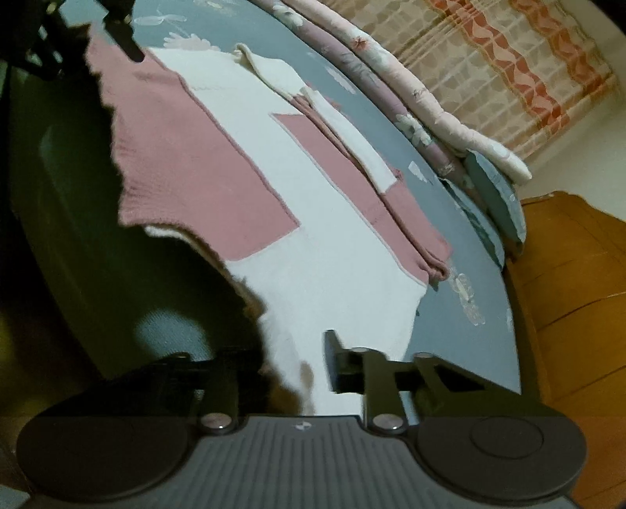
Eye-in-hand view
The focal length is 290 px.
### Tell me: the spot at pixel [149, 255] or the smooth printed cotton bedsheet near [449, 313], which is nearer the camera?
The spot at pixel [149, 255]

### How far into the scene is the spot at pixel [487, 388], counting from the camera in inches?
~2.5 in

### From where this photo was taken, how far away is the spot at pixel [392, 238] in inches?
~13.7 in

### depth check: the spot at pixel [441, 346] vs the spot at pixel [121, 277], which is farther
The spot at pixel [441, 346]

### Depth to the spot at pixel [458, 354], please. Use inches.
~13.1 in

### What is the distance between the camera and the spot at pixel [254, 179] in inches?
~9.3 in

